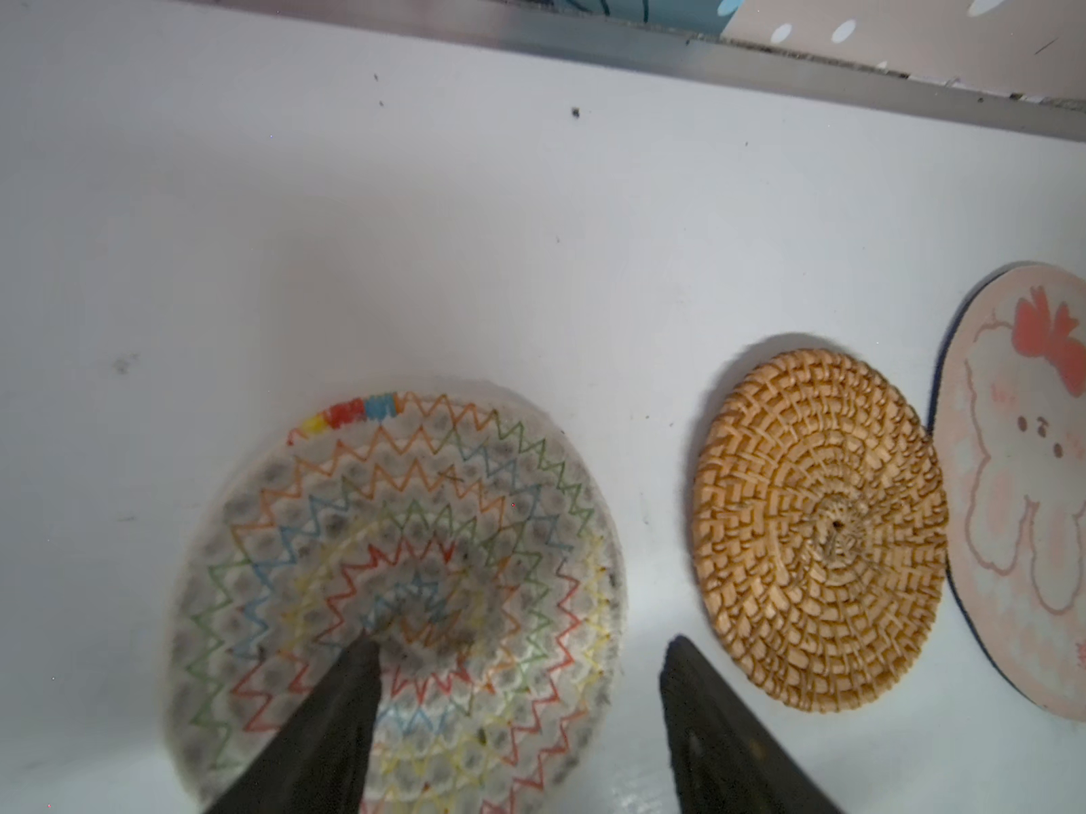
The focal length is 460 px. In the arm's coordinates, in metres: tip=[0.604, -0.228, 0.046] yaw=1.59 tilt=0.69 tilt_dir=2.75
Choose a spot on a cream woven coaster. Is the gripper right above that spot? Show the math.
Cream woven coaster: pixel (406, 536)
Where the gripper would land: (489, 632)
Gap right in the image ≈ -0.021 m
Gap up in the image ≈ 0.022 m
Image right, in the arm's axes = (cos(yaw), sin(yaw)) = (cos(1.59), sin(1.59)) = (-0.019, 1.000)
Image up, in the arm's axes = (-sin(yaw), cos(yaw)) = (-1.000, -0.019)
Move = gap right × image right + gap up × image up = -0.021 × (-0.019, 1.000) + 0.022 × (-1.000, -0.019) = (-0.022, -0.021) m
Target = tip + move = (0.604, -0.228) + (-0.022, -0.021) = (0.582, -0.249) m
Distance to move = √((-0.022)² + (-0.021)²) = 0.030 m
Lined up (within 0.02 m)? 0.030 ≥ 0.02, so no
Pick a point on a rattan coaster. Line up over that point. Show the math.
Rattan coaster: pixel (821, 528)
Where the gripper would land: (489, 632)
Gap right in the image ≈ 0.110 m
Gap up in the image ≈ 0.020 m
Image right, in the arm's axes = (cos(yaw), sin(yaw)) = (cos(1.59), sin(1.59)) = (-0.019, 1.000)
Image up, in the arm's axes = (-sin(yaw), cos(yaw)) = (-1.000, -0.019)
Move = gap right × image right + gap up × image up = 0.110 × (-0.019, 1.000) + 0.020 × (-1.000, -0.019) = (-0.022, 0.110) m
Target = tip + move = (0.604, -0.228) + (-0.022, 0.110) = (0.582, -0.118) m
Distance to move = √((-0.022)² + 0.110²) = 0.112 m
Lined up before the move (within 0.02 m)? 0.112 ≥ 0.02, so no
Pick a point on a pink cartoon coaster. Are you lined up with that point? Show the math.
Pink cartoon coaster: pixel (1061, 494)
Where the gripper would land: (489, 632)
Gap right in the image ≈ 0.248 m
Gap up in the image ≈ 0.027 m
Image right, in the arm's axes = (cos(yaw), sin(yaw)) = (cos(1.59), sin(1.59)) = (-0.019, 1.000)
Image up, in the arm's axes = (-sin(yaw), cos(yaw)) = (-1.000, -0.019)
Move = gap right × image right + gap up × image up = 0.248 × (-0.019, 1.000) + 0.027 × (-1.000, -0.019) = (-0.032, 0.247) m
Target = tip + move = (0.604, -0.228) + (-0.032, 0.247) = (0.572, 0.019) m
Distance to move = √((-0.032)² + 0.247²) = 0.249 m
Lined up (within 0.02 m)? 0.249 ≥ 0.02, so no
